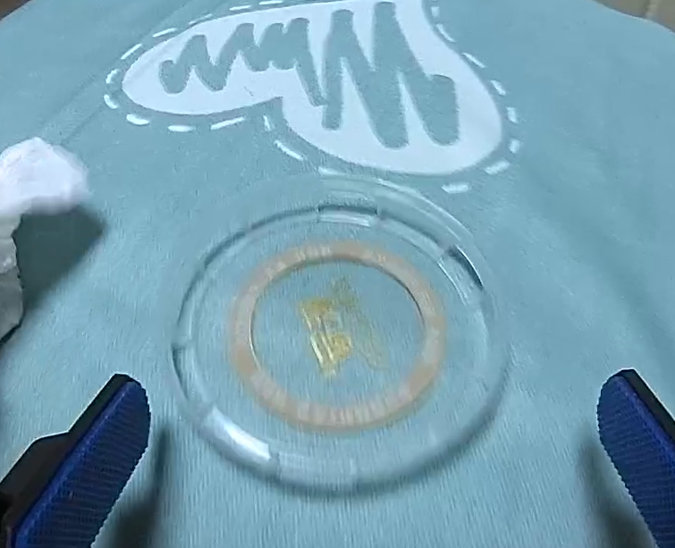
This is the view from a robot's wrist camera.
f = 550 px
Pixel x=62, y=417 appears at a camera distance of 0.126 m.
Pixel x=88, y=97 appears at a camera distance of 0.201 m.
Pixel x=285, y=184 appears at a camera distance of 0.174 m.
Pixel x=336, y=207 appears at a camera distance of 0.168 m.
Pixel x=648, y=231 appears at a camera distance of 0.166 m.
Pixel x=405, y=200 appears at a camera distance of 0.171 m.
